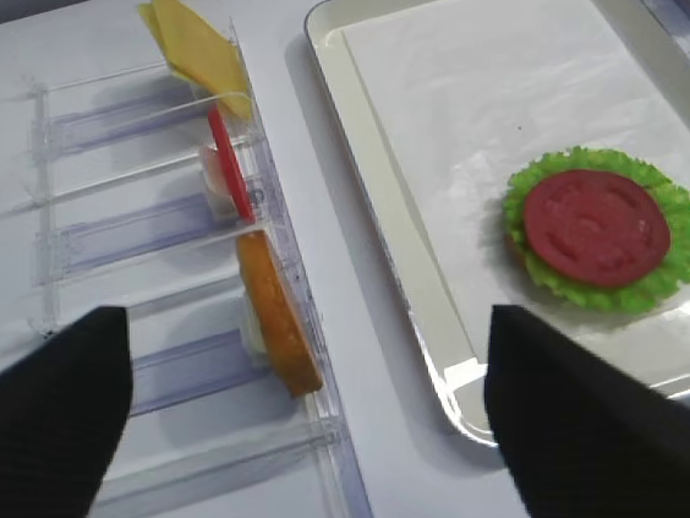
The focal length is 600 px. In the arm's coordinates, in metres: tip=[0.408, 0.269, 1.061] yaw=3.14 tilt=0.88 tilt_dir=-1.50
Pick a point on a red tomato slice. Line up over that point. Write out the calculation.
Red tomato slice: pixel (592, 223)
Going straight down, the gripper lands at: (348, 470)
Gap right in the picture: about 0.157 m
Gap up in the picture: about 0.134 m
Picture right, in the arm's axes = (cos(yaw), sin(yaw)) = (cos(3.14), sin(3.14)) = (-1.000, 0.002)
Picture up, in the arm's axes = (-sin(yaw), cos(yaw)) = (-0.002, -1.000)
Move = gap right * picture right + gap up * picture up = 0.157 * (-1.000, 0.002) + 0.134 * (-0.002, -1.000) = (-0.157, -0.134) m
Goal = tip + move = (0.408, 0.269) + (-0.157, -0.134) = (0.251, 0.135) m
Distance to move = sqrt((-0.157)^2 + (-0.134)^2) = 0.206 m
Lined up before moving (within 0.02 m)? 0.206 >= 0.02, so no
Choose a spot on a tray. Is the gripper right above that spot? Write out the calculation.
Tray: pixel (434, 192)
Going straight down, the gripper lands at: (348, 470)
Gap right in the picture: about 0.070 m
Gap up in the picture: about 0.179 m
Picture right, in the arm's axes = (cos(yaw), sin(yaw)) = (cos(3.14), sin(3.14)) = (-1.000, 0.002)
Picture up, in the arm's axes = (-sin(yaw), cos(yaw)) = (-0.002, -1.000)
Move = gap right * picture right + gap up * picture up = 0.070 * (-1.000, 0.002) + 0.179 * (-0.002, -1.000) = (-0.070, -0.179) m
Goal = tip + move = (0.408, 0.269) + (-0.070, -0.179) = (0.338, 0.090) m
Distance to move = sqrt((-0.070)^2 + (-0.179)^2) = 0.192 m
Lined up (within 0.02 m)? 0.192 >= 0.02, so no
